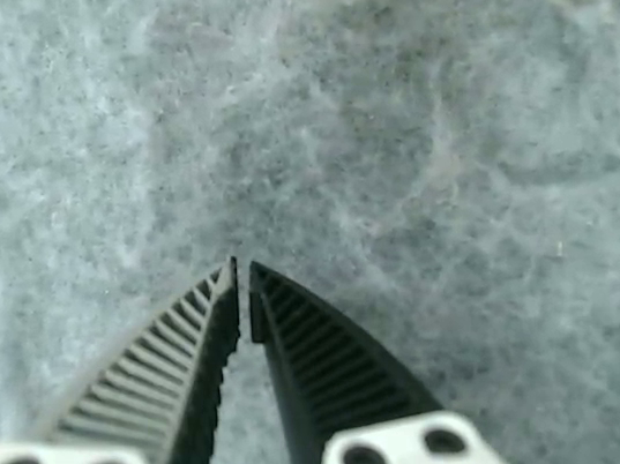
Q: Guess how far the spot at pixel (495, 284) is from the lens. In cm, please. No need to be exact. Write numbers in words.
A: thirteen centimetres
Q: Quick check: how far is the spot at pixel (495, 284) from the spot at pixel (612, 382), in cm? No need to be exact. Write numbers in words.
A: four centimetres
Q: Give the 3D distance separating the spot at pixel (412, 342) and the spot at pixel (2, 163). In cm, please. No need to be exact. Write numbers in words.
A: eleven centimetres
